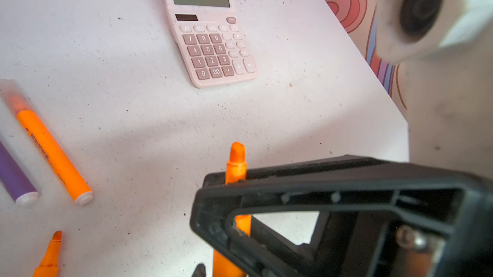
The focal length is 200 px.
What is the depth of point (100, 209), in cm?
19.7
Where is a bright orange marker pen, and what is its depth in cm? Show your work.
Location: (67, 174)
Edge pixels: (0, 79), (87, 202)
Apparent size = sqrt((87 - 0)^2 + (202 - 79)^2) = 151 px
Real size: about 13.6 cm
Depth = focal length * real size / apparent size = 200 * 13.6 / 151 = 18.0 cm
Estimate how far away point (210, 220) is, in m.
0.080
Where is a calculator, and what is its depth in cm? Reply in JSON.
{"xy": [204, 24], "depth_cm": 30.4}
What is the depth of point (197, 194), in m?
0.082
